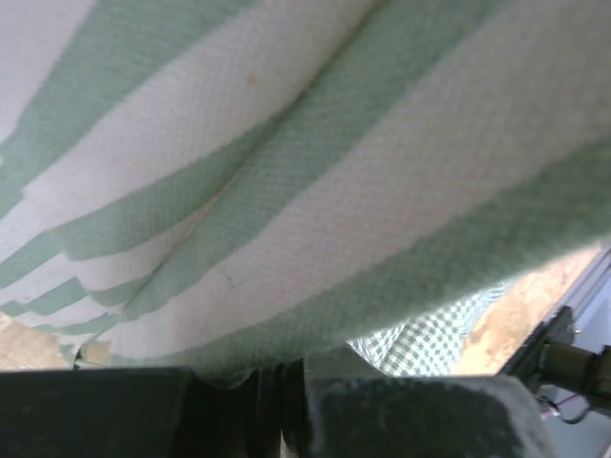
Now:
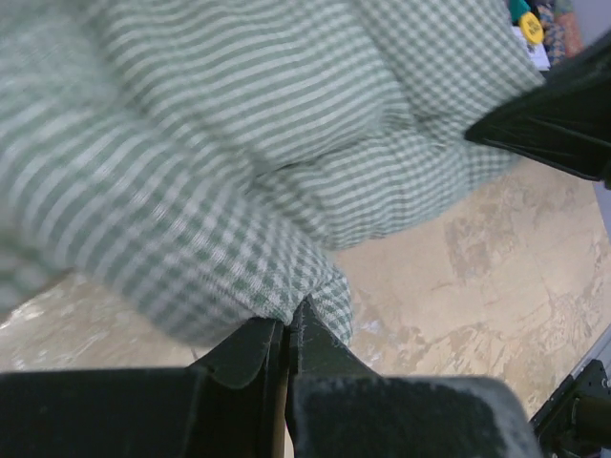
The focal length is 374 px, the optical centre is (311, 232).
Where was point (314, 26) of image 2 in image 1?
out of view
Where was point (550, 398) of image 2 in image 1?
[523, 344]
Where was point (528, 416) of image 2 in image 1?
[502, 364]
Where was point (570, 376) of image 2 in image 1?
[542, 323]
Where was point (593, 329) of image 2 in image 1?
[567, 278]
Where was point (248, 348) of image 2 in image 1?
on the gripper
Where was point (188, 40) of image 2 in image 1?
out of view
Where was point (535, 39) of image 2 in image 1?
out of view
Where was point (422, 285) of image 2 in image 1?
hidden
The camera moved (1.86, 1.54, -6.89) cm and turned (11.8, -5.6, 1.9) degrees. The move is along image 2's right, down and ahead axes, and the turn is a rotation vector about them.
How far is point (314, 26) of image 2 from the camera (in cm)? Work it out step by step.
Match in image 1: out of view, so can't triangulate
Depth by eye ≈ 18.8 cm
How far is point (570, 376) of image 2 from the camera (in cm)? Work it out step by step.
Match in image 1: (542, 323)
Lens distortion: small
With the camera's turn undone = (542, 323) rotated by (-11.8, 5.6, -1.9) degrees = (622, 411)
Disparity in x = 622 − 570 = 52 px
Pixels from centre = 622 − 311 = 311 px
Depth = (focal length × move right − pixels from centre × move ahead) / disparity = (374 × 1.86 − 311 × (-6.89)) / 52 = (695.64 − (-2142.79)) / 52 = 2838.43 / 52 = 54.6 cm
